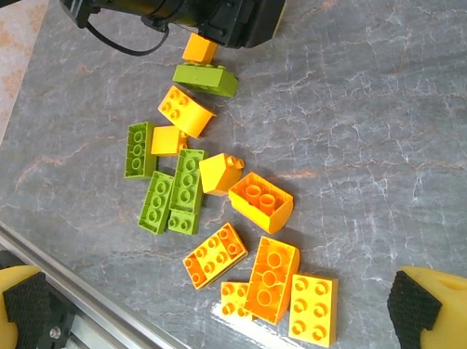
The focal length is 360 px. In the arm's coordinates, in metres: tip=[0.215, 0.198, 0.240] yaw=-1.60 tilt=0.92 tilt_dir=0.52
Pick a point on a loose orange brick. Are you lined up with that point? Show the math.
Loose orange brick: at (199, 48)
Going straight down, the gripper lands at: (387, 264)
Error right in the picture: about -0.164 m
Error up in the picture: about 0.230 m
Picture right, in the arm's axes = (cos(yaw), sin(yaw)) = (cos(-1.60), sin(-1.60)) = (-0.029, -1.000)
Picture up, in the arm's axes = (-sin(yaw), cos(yaw)) = (1.000, -0.029)
Move = error right * picture right + error up * picture up = -0.164 * (-0.029, -1.000) + 0.230 * (1.000, -0.029) = (0.235, 0.157) m
Target = tip + move = (0.215, 0.198) + (0.235, 0.157) = (0.450, 0.355) m
Length of the move = sqrt(0.235^2 + 0.157^2) = 0.283 m
Lined up (within 0.02 m)? 0.283 >= 0.02, so no
